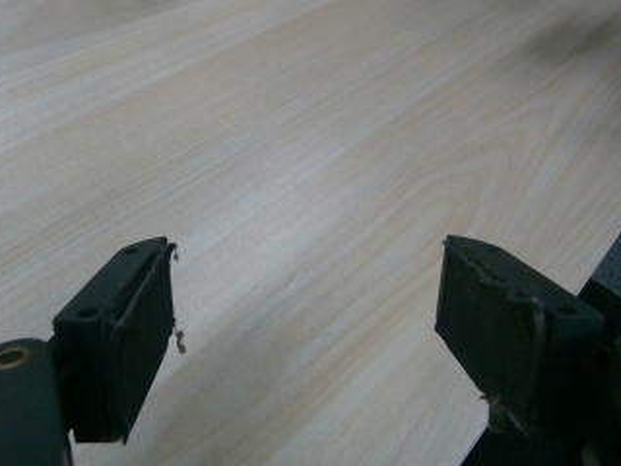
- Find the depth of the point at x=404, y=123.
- 20.8 centimetres
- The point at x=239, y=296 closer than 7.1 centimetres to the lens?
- nope
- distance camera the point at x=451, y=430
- 14.1 centimetres
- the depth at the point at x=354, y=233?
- 17.0 centimetres
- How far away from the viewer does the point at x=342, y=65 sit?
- 21.9 centimetres
